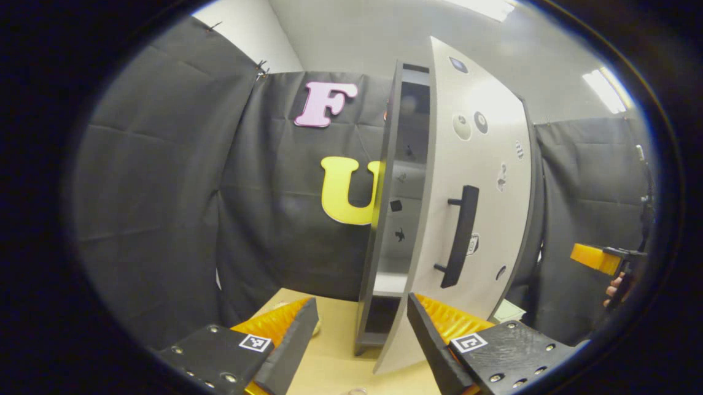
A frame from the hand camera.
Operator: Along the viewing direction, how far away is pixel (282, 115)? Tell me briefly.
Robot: The camera is 91.3 cm from pixel (282, 115).
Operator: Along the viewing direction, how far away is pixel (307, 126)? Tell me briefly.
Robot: The camera is 91.2 cm from pixel (307, 126).
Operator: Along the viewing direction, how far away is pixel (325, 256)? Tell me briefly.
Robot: The camera is 85.1 cm from pixel (325, 256).
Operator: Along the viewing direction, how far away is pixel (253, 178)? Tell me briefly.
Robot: The camera is 87.8 cm from pixel (253, 178).
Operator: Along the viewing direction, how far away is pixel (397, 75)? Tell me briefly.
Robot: The camera is 39.4 cm from pixel (397, 75).
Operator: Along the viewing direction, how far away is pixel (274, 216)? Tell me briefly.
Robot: The camera is 87.8 cm from pixel (274, 216).
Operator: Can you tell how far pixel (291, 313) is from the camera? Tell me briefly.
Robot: Depth: 11.1 cm.
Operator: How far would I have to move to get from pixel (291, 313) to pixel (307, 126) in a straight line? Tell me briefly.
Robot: It comes to 95.9 cm.
